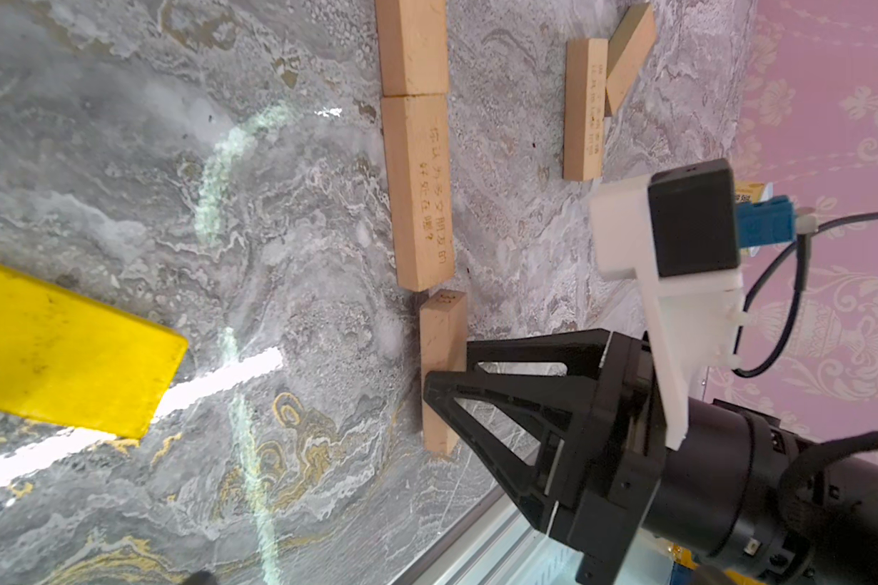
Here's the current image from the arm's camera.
[INFO] greater camera distance (the tan wooden building block at pixel x=587, y=51, the tan wood building block at pixel x=397, y=27): tan wooden building block
[INFO] gripper opening for the plain wooden bar at pixel x=411, y=116 (mm): 26
